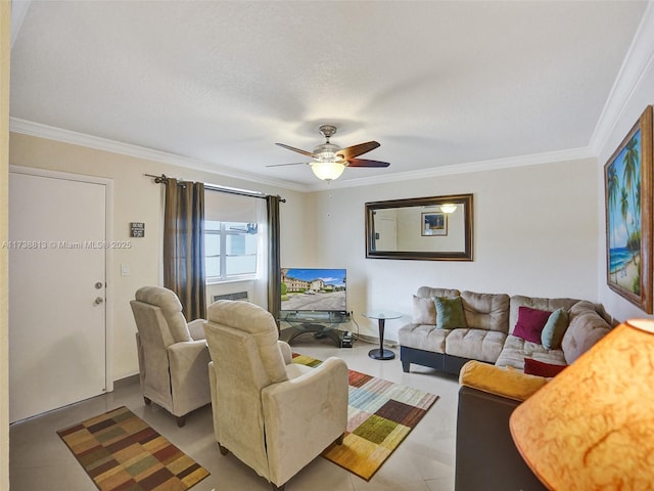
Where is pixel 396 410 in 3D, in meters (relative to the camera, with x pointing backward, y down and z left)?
(-2.92, 1.52, -0.64)

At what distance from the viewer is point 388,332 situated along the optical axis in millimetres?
4883

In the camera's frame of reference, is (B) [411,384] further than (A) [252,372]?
Yes

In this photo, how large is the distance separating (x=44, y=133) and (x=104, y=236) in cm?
104

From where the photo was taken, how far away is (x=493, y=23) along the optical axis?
1.52 meters

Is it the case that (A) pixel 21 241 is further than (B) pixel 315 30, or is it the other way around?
(A) pixel 21 241

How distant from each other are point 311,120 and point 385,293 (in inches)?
120

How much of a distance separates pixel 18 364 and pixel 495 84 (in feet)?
14.4

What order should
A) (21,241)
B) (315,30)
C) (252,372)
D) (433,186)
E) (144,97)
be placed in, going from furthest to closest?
(433,186) → (21,241) → (144,97) → (252,372) → (315,30)

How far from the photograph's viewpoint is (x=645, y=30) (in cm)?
154

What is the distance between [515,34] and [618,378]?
65.2 inches

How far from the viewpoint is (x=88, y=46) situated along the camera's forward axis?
172cm

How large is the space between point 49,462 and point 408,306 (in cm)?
405

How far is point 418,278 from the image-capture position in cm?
462

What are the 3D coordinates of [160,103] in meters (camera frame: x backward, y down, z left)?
(-2.39, -1.07, 1.25)

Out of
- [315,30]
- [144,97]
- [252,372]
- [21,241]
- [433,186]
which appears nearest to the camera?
[315,30]

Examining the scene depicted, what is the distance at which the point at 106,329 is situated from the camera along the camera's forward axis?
3275mm

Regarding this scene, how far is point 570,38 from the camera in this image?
1642mm

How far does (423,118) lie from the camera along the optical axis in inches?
105

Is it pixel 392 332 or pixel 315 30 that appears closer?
pixel 315 30

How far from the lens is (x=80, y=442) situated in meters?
2.46

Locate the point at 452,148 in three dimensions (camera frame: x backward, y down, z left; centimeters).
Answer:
(-352, -107, -139)

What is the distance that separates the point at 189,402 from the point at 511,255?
3857 millimetres
